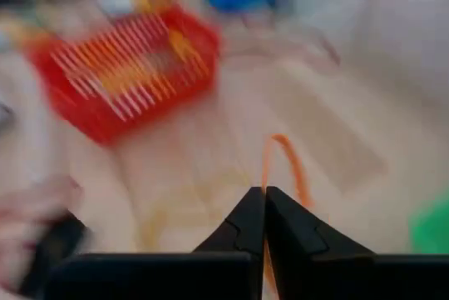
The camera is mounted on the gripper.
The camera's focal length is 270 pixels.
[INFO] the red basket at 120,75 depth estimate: 301 millimetres
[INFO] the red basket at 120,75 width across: 151 millimetres
